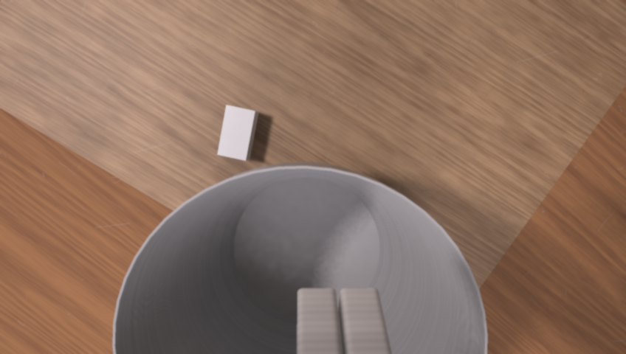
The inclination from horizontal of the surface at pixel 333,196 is 0°.
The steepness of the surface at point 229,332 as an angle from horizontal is 78°.
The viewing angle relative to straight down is 7°.
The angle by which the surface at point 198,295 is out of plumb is 12°.
